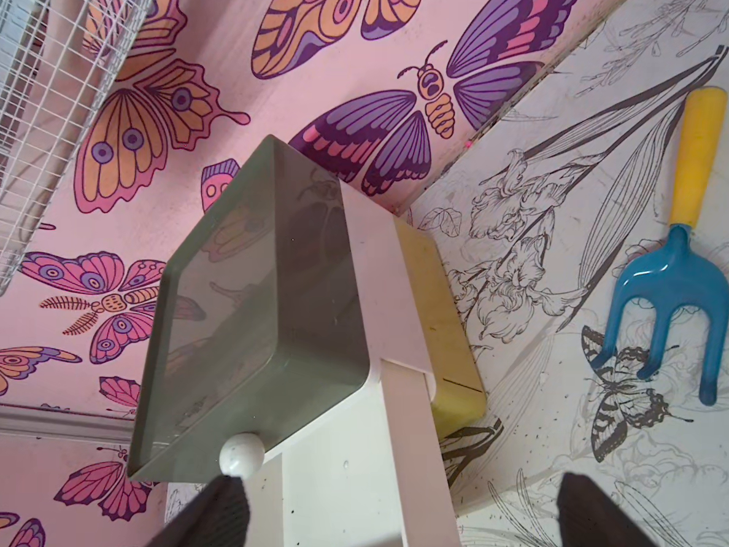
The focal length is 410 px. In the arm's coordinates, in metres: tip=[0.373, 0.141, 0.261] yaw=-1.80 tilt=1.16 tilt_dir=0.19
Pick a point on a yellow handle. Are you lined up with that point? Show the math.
Yellow handle: at (706, 102)
Going straight down, the gripper lands at: (683, 520)
Gap right in the picture: about 0.095 m
Gap up in the picture: about 0.247 m
Picture right, in the arm's axes = (cos(yaw), sin(yaw)) = (cos(-1.80), sin(-1.80)) = (-0.227, -0.974)
Picture up, in the arm's axes = (-sin(yaw), cos(yaw)) = (0.974, -0.227)
Move = gap right * picture right + gap up * picture up = 0.095 * (-0.227, -0.974) + 0.247 * (0.974, -0.227) = (0.219, -0.149) m
Target = tip + move = (0.373, 0.141) + (0.219, -0.149) = (0.592, -0.008) m
Length of the move = sqrt(0.219^2 + (-0.149)^2) = 0.265 m
Lined up (within 0.02 m)? 0.265 >= 0.02, so no
